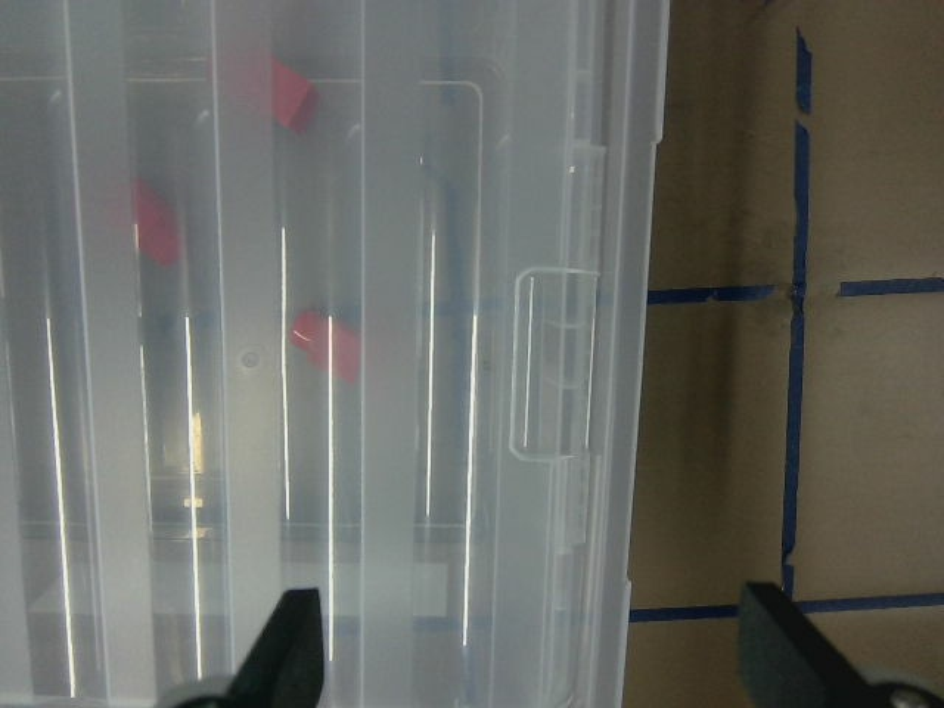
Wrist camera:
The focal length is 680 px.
How far is the red block at <332, 331> from where the fingertips are, in millimetres? Tell me briefly. Something like 179 mm.
